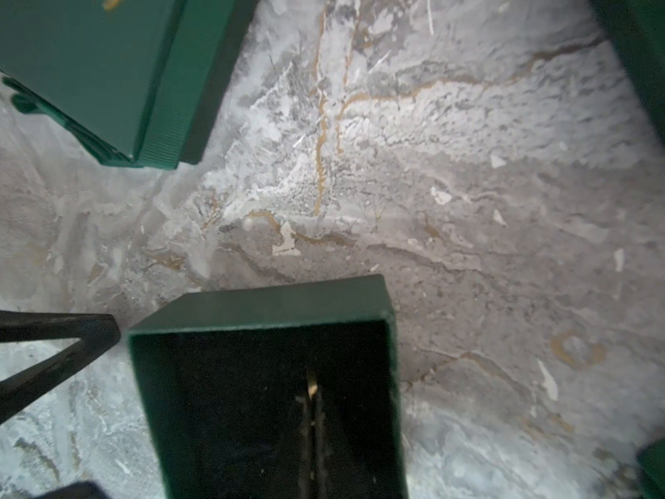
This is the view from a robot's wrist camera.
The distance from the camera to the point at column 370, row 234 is 108 mm.
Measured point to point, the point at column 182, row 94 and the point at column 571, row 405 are 165 mm apart.
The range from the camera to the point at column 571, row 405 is 100 mm.
